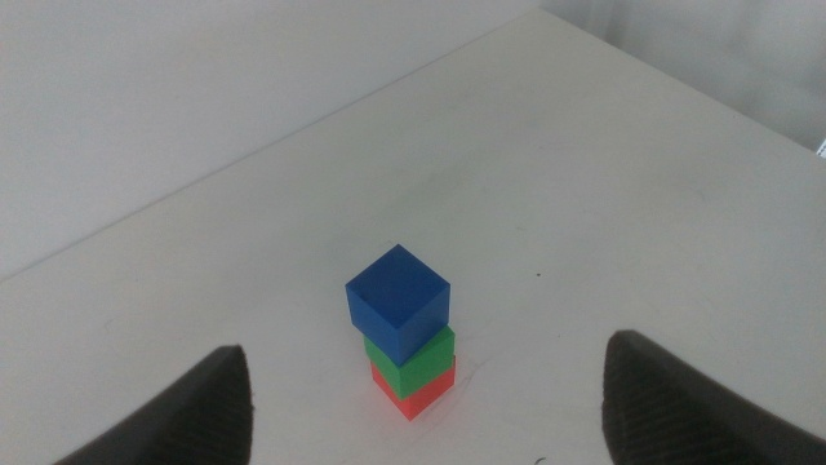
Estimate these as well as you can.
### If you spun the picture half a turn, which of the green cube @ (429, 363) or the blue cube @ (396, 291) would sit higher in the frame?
the green cube

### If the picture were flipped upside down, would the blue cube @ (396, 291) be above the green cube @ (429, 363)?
no

